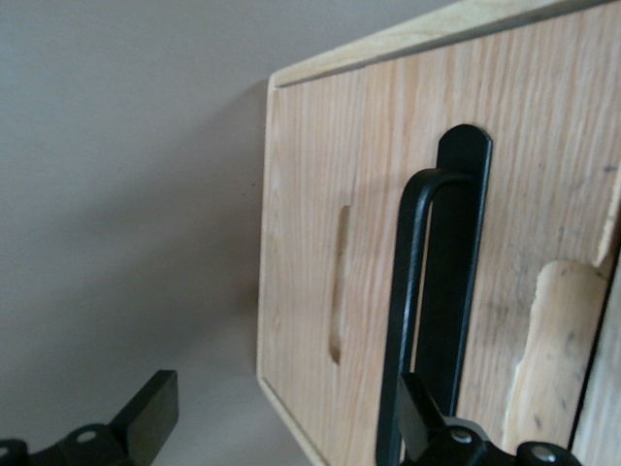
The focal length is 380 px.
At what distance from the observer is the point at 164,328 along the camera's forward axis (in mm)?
372

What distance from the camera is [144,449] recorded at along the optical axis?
117mm

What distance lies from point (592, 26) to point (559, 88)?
0.067 feet

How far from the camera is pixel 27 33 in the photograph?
0.880 ft

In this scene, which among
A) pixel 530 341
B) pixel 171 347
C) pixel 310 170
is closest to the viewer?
pixel 530 341

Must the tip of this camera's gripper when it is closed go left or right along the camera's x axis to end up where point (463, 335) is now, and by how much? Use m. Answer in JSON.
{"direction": "right", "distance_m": 0.082}

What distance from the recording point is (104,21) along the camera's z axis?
0.288 metres

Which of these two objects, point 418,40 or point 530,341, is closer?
point 530,341

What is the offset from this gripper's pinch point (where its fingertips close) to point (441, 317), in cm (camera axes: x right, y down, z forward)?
(7.4, -1.4, 1.8)

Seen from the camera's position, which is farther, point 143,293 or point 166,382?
point 143,293

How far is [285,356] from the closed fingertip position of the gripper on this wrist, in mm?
212

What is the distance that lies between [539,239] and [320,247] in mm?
170

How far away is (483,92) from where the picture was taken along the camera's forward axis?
16.5 cm

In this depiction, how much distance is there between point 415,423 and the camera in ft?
0.398

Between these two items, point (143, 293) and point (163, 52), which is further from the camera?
point (143, 293)

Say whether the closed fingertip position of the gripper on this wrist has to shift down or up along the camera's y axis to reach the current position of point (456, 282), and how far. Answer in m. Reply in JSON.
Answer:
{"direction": "up", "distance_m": 0.031}

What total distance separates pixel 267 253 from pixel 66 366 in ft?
0.678

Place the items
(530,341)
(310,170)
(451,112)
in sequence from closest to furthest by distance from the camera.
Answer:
(530,341), (451,112), (310,170)

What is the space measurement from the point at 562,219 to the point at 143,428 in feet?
0.537

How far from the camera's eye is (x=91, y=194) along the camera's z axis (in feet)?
1.023

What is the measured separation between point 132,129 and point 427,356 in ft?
0.946

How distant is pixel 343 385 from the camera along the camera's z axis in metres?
0.274

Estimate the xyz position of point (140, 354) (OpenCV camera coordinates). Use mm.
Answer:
(-169, 114, 365)

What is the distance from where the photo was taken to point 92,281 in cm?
32.8

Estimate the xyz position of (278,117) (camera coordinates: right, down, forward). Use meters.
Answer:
(-0.032, -0.111, 0.347)

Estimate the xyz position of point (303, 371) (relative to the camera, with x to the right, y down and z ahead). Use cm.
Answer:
(-0.9, 11.8, 33.4)

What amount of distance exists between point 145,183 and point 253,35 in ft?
0.551
